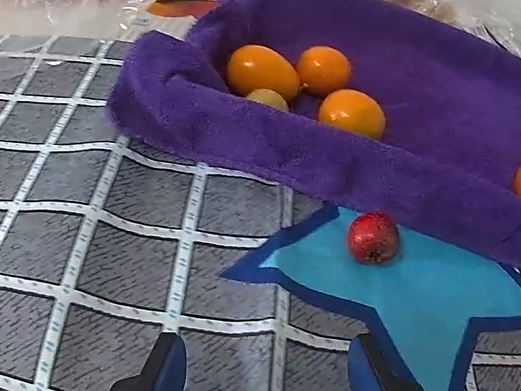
How wide must the gripper open to fit around the small red fruit, in metres?
approximately 0.023 m
